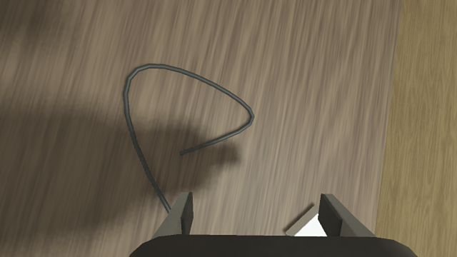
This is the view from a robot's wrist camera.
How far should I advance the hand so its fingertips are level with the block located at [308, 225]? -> Approximately 6.1 centimeters.
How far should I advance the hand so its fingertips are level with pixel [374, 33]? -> Approximately 16.4 centimeters.
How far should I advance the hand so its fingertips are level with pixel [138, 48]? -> Approximately 9.0 centimeters.
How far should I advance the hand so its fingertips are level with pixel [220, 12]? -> Approximately 12.1 centimeters.
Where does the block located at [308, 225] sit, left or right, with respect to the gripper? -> Right.
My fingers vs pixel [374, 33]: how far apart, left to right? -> 14.8 centimeters right.
